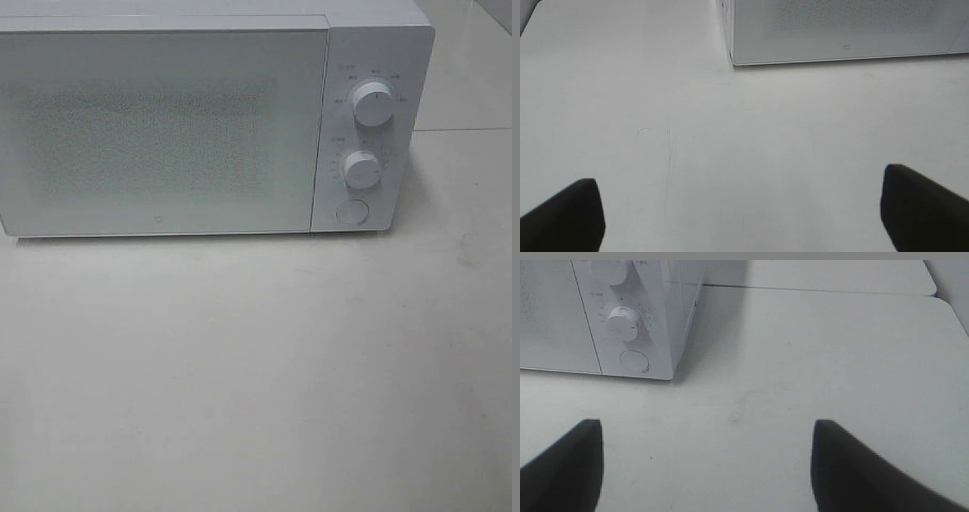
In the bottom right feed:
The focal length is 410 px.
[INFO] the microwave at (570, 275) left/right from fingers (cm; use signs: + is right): -13.7
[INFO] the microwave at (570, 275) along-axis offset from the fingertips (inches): 12.6
